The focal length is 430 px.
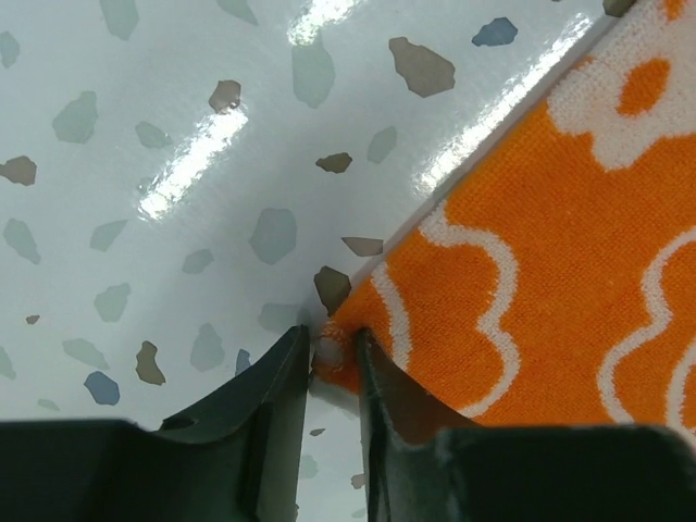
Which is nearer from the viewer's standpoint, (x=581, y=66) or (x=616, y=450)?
(x=616, y=450)

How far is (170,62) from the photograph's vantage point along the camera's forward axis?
0.372 feet

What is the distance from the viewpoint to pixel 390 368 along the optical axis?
0.104m

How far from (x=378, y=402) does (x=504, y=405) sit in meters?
0.096

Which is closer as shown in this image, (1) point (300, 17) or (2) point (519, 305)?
(1) point (300, 17)

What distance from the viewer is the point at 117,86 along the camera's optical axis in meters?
0.115

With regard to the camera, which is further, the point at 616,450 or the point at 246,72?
the point at 246,72

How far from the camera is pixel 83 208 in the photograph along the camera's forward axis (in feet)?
0.423

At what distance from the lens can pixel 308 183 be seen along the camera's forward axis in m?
0.129

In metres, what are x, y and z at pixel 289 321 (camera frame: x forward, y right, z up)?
(0.149, -0.023, -0.020)

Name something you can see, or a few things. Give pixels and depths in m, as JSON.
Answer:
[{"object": "orange towel", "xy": [544, 250], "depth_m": 0.135}]

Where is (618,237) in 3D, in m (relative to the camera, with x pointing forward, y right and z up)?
(0.134, 0.084, 0.009)

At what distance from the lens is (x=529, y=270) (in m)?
0.138

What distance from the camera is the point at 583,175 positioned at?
0.126 metres

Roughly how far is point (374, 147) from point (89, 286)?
104 millimetres

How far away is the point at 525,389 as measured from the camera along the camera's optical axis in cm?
15.6

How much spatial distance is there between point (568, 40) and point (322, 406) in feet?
0.466
